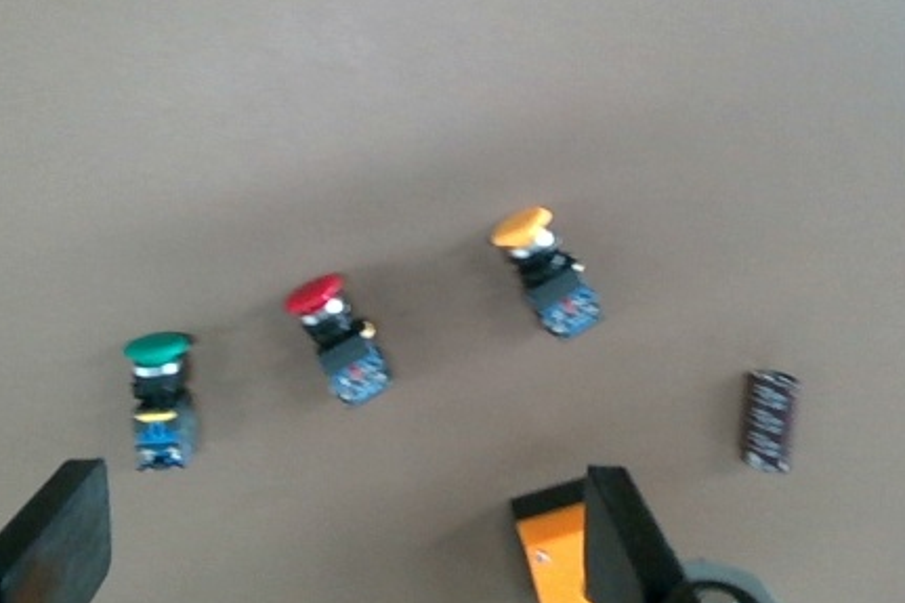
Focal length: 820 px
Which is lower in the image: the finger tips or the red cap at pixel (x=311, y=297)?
The finger tips.
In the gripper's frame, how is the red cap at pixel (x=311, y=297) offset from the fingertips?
Left 45 mm, down 44 mm, forward 330 mm.
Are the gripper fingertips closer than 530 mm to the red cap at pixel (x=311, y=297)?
Yep.
